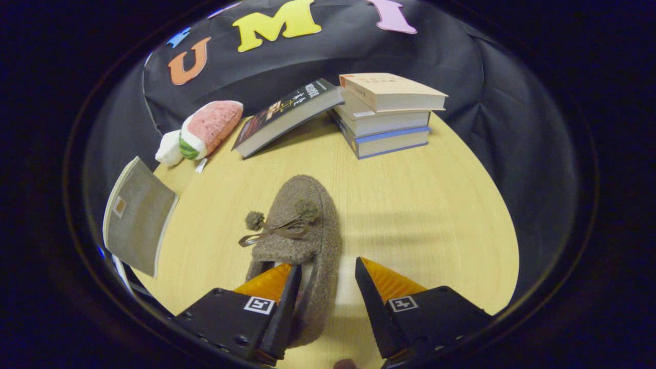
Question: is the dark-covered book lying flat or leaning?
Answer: leaning at a slant

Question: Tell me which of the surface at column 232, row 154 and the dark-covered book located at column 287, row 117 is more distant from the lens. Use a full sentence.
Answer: Of the pair the surface at column 232, row 154 and the dark-covered book located at column 287, row 117, the one farther out is the surface at column 232, row 154.

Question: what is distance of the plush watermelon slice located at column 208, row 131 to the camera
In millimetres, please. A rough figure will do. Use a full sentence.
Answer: Measured from the camera, the plush watermelon slice located at column 208, row 131 is 338 mm away.

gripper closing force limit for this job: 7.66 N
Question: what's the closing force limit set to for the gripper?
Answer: 7.66 N

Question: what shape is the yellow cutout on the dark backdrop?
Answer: the letter m

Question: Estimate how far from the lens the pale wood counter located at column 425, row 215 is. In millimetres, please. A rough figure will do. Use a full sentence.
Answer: Relative to the camera, the pale wood counter located at column 425, row 215 sits at a depth of 198 mm.

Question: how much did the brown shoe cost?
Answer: i can't tell the shoe's price from a photo.

